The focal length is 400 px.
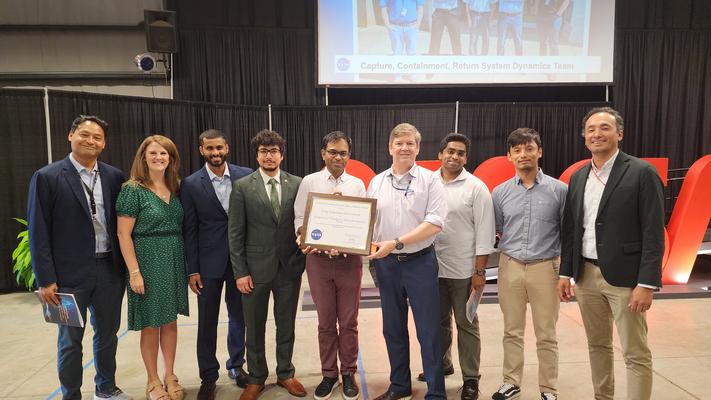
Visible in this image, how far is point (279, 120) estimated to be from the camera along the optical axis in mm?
6969

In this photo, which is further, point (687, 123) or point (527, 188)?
point (687, 123)

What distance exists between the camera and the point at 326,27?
6.40 metres

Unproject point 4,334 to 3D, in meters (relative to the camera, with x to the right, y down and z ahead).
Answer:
(-3.35, 1.29, 3.78)

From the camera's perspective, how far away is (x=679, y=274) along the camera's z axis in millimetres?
4688

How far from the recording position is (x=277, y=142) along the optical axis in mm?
2477

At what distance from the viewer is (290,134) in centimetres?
701

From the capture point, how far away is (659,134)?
759cm

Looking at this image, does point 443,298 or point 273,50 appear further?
point 273,50

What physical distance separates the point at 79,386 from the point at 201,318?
764 millimetres

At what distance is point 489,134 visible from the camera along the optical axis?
7176 mm

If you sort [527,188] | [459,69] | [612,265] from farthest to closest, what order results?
[459,69] → [527,188] → [612,265]

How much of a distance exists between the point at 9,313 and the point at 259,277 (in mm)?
3815

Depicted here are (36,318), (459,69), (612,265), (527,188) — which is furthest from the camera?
(459,69)

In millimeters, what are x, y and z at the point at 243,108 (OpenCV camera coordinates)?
(-1917, -1578, 6781)

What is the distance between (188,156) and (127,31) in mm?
2860

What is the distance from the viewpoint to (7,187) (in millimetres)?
5020

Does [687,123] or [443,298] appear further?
[687,123]

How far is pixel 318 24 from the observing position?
6.38 m

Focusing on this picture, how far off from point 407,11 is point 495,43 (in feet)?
5.13

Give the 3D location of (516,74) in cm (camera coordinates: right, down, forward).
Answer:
(271, -211, 664)

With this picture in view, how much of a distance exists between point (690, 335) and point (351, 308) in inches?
126

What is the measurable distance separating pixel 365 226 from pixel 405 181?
0.37 metres
